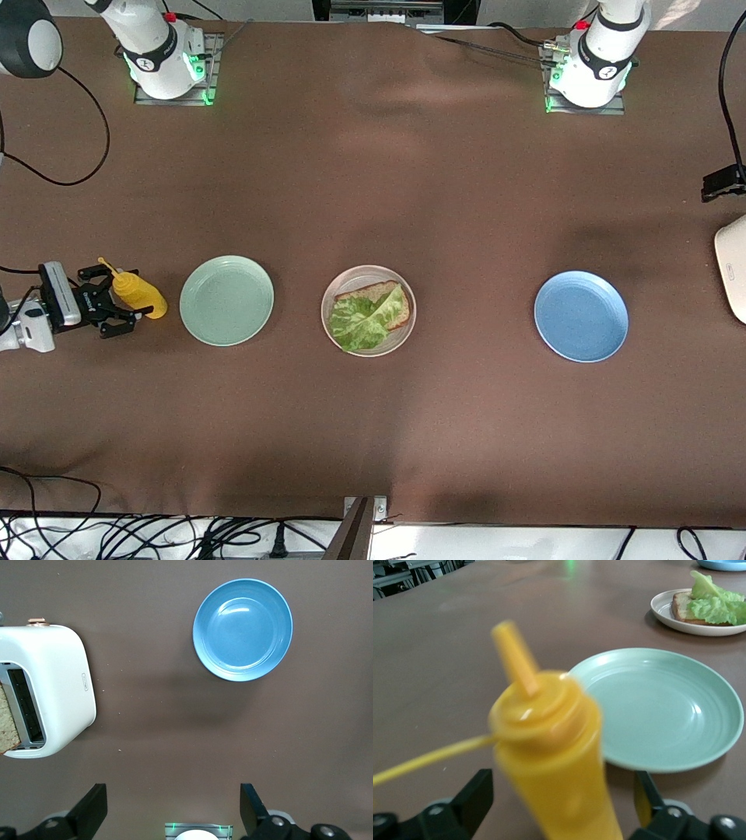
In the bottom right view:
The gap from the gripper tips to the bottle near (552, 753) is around 7.6 centimetres.
